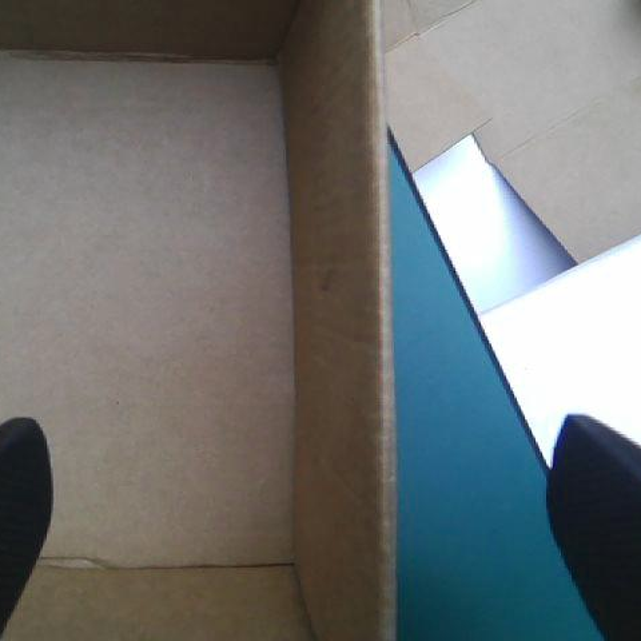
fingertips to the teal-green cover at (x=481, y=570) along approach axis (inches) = 3.5
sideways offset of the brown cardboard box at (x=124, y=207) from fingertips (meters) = left: 0.060
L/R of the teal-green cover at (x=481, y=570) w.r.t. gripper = right
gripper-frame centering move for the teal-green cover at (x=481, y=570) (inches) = right: 2.7, then down: 4.4
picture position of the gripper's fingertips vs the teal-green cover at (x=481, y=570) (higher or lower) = higher
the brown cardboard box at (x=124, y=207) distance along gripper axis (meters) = 0.127
